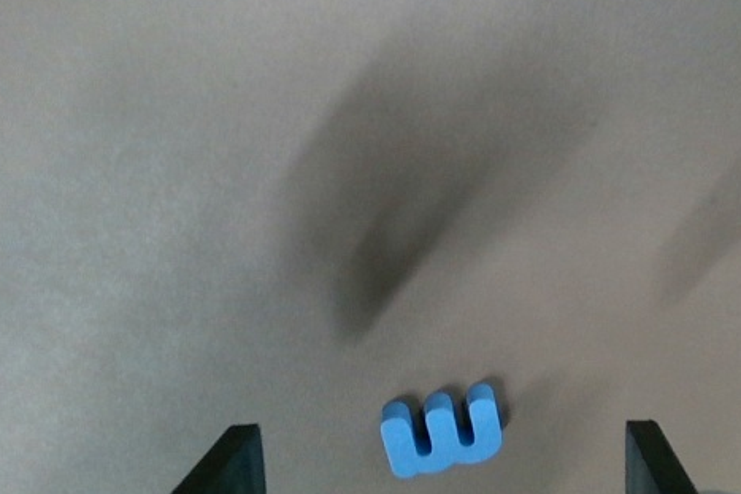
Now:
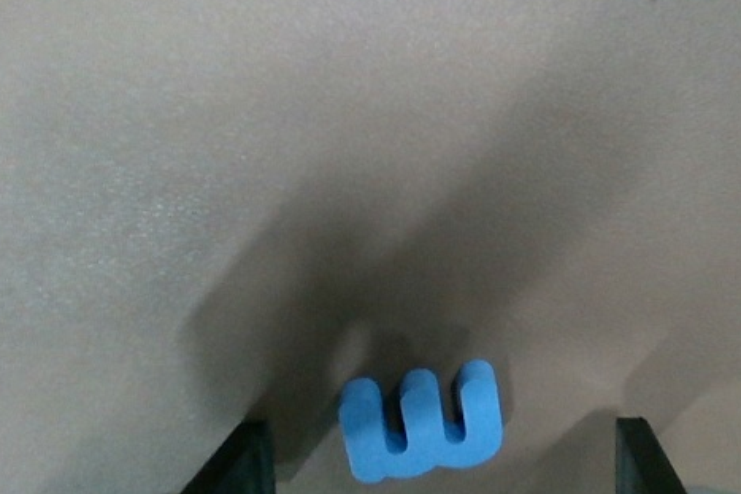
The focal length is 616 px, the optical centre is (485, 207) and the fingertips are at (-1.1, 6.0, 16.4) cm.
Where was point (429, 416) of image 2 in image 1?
[446, 427]
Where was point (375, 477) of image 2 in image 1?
[409, 474]
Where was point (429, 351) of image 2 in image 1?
[444, 379]
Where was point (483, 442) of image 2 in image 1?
[487, 443]
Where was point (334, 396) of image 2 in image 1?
[374, 415]
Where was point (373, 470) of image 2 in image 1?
[408, 469]
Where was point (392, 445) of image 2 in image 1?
[421, 450]
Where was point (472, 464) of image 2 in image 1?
[480, 460]
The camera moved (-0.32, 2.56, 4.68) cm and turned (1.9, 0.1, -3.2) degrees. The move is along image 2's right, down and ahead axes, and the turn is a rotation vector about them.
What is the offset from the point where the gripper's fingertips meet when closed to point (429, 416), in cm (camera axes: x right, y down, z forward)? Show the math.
In image 1: (446, 427)
Lens distortion: small
Corrected for the turn = (446, 427) rotated by (-1.9, -0.1, 3.2) degrees = (431, 448)
Parallax in y = 448 - 416 = 32 px
Pixels from centre = 448 - 207 = 241 px
Depth = (focal length × move down - pixels from centre × move ahead) / parallax = (616 × 2.56 - 241 × 4.68) / 32 = (1576.96 - 1127.88) / 32 = 449.08 / 32 = 14.0 cm
Right of the camera = (x - centre x) × depth / focal length = (429 - 485) × 14.0 / 616 = -1.3 cm
Down from the camera = (y - centre y) × depth / focal length = (416 - 207) × 14.0 / 616 = 4.8 cm
From the fingertips = (right, down, depth) - fingertips = (-1.3, 4.8, 14.0) - (-1.1, 6.0, 16.4) = (-0.2, -1.2, -2.4) cm
Between the fingers? maybe
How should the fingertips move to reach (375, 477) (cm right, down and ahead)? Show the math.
In image 1: (409, 474)
Lens distortion: small
Corrected for the turn = (409, 474) rotated by (-1.9, -0.1, 3.2) degrees = (391, 494)
Parallax in y = 494 - 477 = 17 px
Pixels from centre = 494 - 207 = 287 px
Depth = (focal length × move down - pixels from centre × move ahead) / parallax = (616 × 2.56 - 287 × 4.68) / 17 = (1576.96 - 1343.16) / 17 = 233.8 / 17 = 13.8 cm
Right of the camera = (x - centre x) × depth / focal length = (375 - 485) × 13.8 / 616 = -2.5 cm
Down from the camera = (y - centre y) × depth / focal length = (477 - 207) × 13.8 / 616 = 6.0 cm
From the fingertips = (right, down, depth) - fingertips = (-2.5, 6.0, 13.8) - (-1.1, 6.0, 16.4) = (-1.4, 0.0, -2.6) cm
Between the fingers? yes
